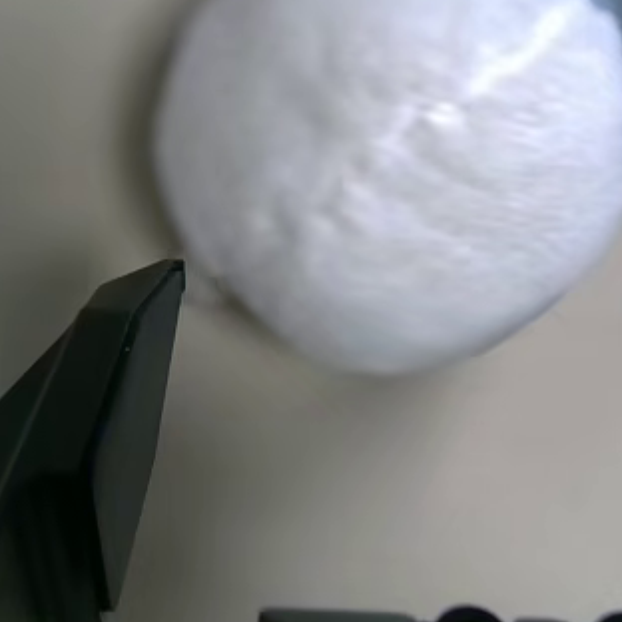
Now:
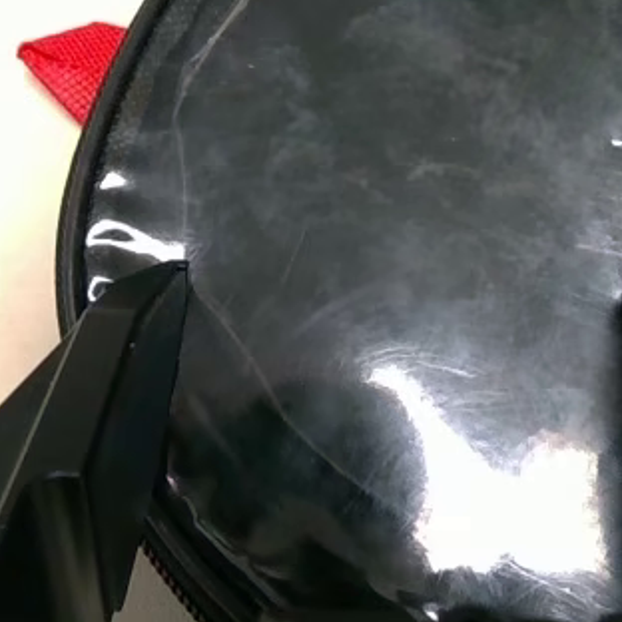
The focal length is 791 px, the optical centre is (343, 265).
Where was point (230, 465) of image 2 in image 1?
moved
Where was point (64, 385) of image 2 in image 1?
on the gripper
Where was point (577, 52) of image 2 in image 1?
out of view
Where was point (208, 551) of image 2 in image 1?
moved
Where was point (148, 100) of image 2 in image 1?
out of view
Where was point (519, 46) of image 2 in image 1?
out of view
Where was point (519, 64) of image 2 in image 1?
out of view
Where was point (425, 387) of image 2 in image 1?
out of view
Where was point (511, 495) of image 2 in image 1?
out of view
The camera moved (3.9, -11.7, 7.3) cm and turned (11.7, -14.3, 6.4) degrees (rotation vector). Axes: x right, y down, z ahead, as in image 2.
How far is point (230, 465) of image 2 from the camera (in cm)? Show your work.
In image 1: it moved, so can't triangulate
Depth by eye ≈ 11.6 cm
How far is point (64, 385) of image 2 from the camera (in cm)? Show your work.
In image 1: it moves with the camera, so can't triangulate
Depth by eye ≈ 8.8 cm
